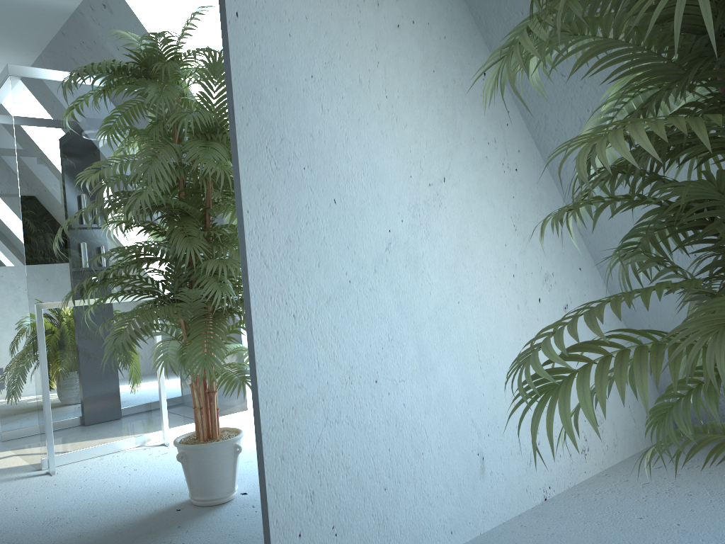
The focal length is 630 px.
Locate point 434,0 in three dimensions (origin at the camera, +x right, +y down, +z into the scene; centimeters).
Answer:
(23, -88, 204)

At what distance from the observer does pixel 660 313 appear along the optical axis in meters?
2.56

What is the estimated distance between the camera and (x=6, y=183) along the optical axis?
4.00ft

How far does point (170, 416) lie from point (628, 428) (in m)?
2.05

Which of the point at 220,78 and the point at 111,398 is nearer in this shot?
the point at 111,398

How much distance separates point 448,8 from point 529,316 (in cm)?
110

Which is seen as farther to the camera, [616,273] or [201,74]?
[616,273]

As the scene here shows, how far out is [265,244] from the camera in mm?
1573

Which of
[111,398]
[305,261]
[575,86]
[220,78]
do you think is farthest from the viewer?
[575,86]

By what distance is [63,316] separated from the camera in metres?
1.27

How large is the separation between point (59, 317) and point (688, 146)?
1.23 m

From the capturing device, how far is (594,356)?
8.34 feet

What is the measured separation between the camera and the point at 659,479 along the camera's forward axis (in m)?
2.38

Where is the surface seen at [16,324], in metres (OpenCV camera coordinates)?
(-0.67, 0.10, 1.22)

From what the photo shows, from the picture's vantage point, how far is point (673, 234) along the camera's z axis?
3.60ft

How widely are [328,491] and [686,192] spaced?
3.88 ft

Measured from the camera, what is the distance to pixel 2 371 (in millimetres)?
1199

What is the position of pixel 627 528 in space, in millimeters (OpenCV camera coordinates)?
(840, 811, 1990)

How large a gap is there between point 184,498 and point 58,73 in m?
0.95

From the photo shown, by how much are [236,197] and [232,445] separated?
599 mm

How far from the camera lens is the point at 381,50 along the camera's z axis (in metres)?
1.87

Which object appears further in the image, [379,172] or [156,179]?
[379,172]

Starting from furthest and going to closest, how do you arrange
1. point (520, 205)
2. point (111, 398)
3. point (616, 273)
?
point (616, 273), point (520, 205), point (111, 398)
